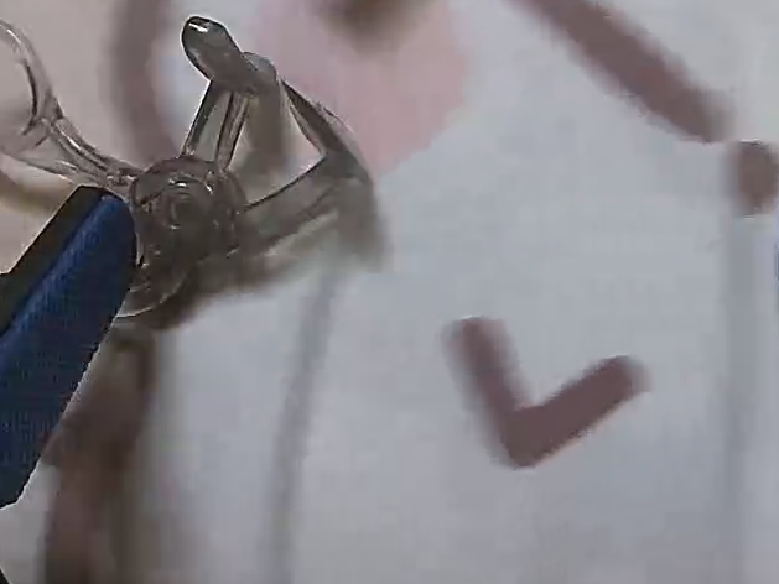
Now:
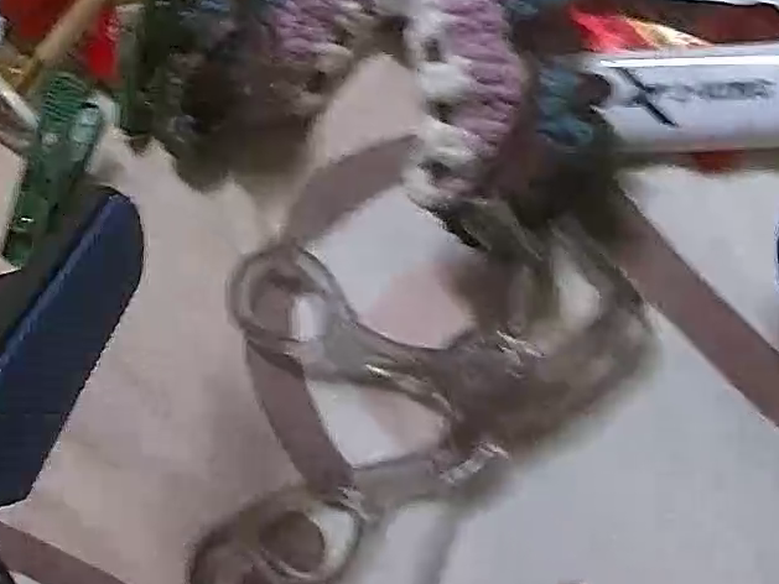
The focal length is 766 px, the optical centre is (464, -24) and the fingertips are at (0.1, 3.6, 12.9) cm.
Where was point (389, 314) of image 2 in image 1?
[257, 38]
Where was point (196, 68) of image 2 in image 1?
out of view
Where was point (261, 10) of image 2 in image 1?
out of view
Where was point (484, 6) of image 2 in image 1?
out of view
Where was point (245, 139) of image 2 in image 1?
out of view
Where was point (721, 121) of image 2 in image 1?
out of view
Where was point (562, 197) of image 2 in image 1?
out of view
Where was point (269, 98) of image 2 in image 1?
out of view
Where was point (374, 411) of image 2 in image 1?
[247, 130]
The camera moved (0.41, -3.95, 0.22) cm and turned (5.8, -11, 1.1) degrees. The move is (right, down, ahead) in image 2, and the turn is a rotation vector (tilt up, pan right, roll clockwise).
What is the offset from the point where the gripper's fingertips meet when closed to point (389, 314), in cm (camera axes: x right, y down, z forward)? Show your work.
Same point in image 1: (257, 38)
Lens distortion: too large to triangulate
Depth by eye: about 13.8 cm
Right of the camera: about -1.5 cm
Down from the camera: about 6.6 cm
Offset = (right, down, depth) - fingertips = (-1.5, 6.6, 13.8) - (0.1, 3.6, 12.9) = (-1.6, 3.0, 0.9) cm
Between the fingers? no
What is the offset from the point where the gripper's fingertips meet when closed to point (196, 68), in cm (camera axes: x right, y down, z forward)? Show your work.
Same point in image 1: out of view, so can't triangulate
Depth by eye: about 15.6 cm
Right of the camera: about -5.7 cm
Down from the camera: about 2.0 cm
Offset = (right, down, depth) - fingertips = (-5.7, 2.0, 15.6) - (0.1, 3.6, 12.9) = (-5.8, -1.6, 2.7) cm
Between the fingers? no
